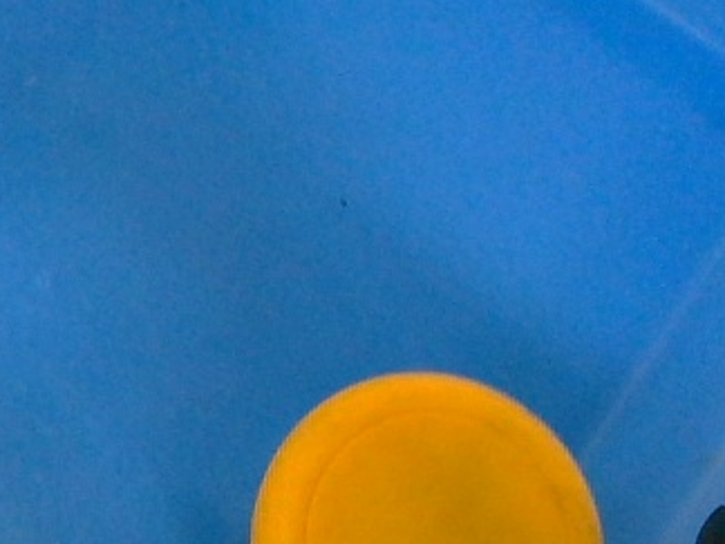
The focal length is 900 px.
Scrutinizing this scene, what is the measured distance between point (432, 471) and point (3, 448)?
9.8 cm

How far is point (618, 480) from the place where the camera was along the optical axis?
16.4 cm

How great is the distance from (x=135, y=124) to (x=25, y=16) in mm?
36

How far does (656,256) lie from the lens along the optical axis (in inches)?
7.83

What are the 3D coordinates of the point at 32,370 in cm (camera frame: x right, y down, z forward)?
(-6.3, 1.9, 16.3)

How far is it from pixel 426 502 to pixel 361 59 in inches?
5.17

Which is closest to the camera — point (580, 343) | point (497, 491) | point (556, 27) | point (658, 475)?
point (497, 491)

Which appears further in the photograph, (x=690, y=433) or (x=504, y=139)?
(x=504, y=139)

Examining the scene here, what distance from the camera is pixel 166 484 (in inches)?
6.31

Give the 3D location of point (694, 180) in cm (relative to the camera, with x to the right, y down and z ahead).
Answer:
(7.1, -1.9, 20.7)

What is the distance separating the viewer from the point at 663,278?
0.197 metres

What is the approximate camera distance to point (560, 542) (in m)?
0.094

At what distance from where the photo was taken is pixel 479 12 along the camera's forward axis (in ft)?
0.701

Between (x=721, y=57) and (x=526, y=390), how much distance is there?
0.310 ft

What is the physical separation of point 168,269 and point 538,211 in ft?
0.261

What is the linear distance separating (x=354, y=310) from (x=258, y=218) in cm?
2.7

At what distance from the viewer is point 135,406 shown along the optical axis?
165 millimetres

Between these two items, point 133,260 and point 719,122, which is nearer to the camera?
point 133,260

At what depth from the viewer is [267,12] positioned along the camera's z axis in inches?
8.00

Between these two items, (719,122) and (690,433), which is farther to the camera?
(719,122)

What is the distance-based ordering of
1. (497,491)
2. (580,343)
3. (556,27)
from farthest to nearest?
(556,27) → (580,343) → (497,491)

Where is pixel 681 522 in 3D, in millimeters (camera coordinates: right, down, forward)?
(51, 41, 149)

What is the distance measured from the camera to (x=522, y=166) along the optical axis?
0.660 ft
